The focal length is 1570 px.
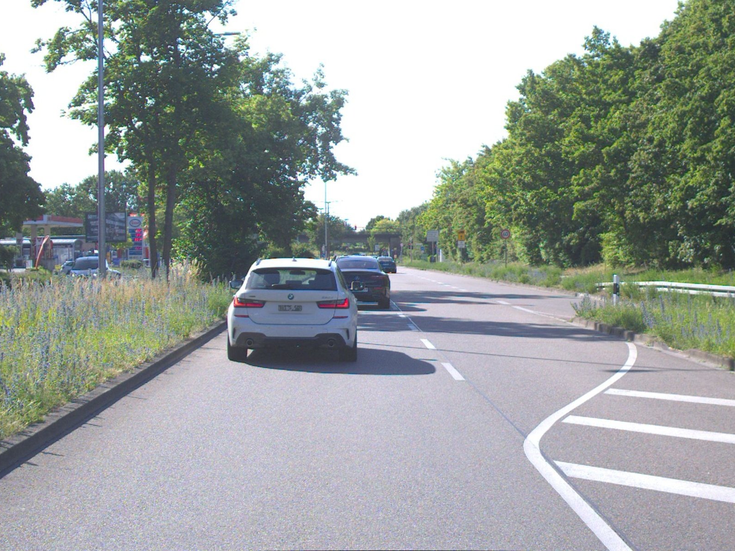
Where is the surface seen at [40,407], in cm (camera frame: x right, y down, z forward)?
(-273, 109, 1313)

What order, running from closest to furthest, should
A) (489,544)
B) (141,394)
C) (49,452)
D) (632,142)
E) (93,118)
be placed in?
(489,544) < (49,452) < (141,394) < (93,118) < (632,142)

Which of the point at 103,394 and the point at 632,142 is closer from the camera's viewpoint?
the point at 103,394

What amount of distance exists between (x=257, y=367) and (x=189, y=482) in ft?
32.8

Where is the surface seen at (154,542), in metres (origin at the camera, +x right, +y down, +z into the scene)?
(-1.12, 1.39, 8.27)

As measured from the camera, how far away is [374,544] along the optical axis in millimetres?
8281

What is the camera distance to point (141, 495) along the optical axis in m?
9.90

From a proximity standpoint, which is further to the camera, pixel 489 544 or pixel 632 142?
pixel 632 142

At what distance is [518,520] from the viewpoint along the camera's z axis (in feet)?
29.9

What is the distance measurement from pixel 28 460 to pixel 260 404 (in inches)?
186

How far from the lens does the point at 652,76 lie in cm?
7052

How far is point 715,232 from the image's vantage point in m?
60.9

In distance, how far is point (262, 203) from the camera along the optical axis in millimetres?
57707

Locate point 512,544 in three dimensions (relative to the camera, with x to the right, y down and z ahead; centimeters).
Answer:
(77, 142, 833)

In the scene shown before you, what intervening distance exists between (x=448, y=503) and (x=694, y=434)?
178 inches

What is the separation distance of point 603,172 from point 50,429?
61546mm

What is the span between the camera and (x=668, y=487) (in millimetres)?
10438

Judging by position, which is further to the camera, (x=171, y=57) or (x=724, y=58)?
(x=724, y=58)

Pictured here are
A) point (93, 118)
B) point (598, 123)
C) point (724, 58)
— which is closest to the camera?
point (93, 118)

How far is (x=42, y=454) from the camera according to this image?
11.6 metres

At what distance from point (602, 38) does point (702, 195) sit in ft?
83.7

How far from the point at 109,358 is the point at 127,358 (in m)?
0.92

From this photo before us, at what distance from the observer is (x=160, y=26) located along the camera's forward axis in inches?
1613
